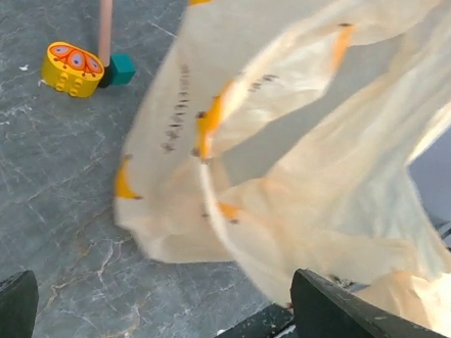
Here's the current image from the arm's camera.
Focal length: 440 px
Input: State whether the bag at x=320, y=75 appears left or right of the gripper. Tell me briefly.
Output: Going by the photo, right.
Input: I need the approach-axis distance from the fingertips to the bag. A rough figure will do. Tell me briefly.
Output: Still 169 mm.
